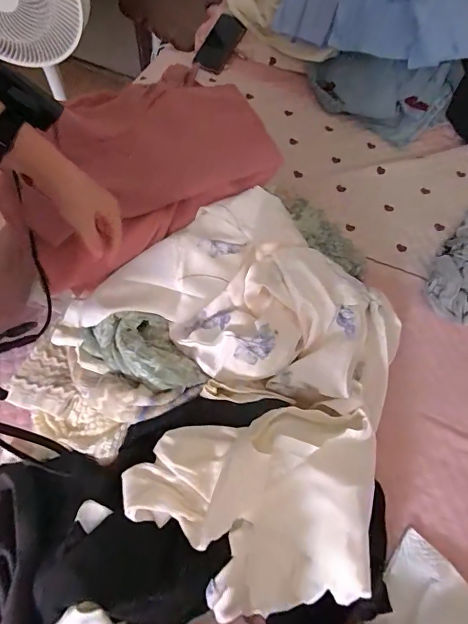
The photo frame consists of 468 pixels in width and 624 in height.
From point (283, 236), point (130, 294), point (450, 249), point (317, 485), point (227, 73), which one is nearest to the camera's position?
point (317, 485)

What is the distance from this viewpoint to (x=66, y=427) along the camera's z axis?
54.9cm

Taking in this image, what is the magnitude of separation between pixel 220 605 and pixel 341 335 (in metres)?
0.34

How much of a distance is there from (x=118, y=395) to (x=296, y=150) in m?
0.63

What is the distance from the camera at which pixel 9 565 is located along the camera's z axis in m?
0.47

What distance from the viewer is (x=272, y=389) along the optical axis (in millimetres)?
573

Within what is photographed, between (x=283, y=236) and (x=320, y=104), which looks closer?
(x=283, y=236)

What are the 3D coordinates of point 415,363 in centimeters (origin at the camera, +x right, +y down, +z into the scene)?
(29.4, 7.8, 67.6)

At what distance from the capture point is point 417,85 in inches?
32.71

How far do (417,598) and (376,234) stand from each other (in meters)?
0.54

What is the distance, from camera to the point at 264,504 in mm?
486

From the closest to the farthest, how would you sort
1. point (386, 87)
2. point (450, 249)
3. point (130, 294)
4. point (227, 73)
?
point (130, 294), point (450, 249), point (386, 87), point (227, 73)

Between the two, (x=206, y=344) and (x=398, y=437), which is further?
(x=398, y=437)

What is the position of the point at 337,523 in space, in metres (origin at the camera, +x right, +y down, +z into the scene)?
(0.111, 0.226, 0.481)

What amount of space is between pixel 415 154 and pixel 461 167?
98mm

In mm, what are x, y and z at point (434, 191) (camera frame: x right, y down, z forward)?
(419, -258, 812)

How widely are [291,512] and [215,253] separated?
32.9 centimetres

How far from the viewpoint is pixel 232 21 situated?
91.7cm

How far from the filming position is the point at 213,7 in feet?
3.15

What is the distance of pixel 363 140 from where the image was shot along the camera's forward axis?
855 millimetres

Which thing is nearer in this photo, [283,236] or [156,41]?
[283,236]

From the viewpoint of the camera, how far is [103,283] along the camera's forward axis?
0.55 meters

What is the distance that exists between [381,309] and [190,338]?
0.31 meters
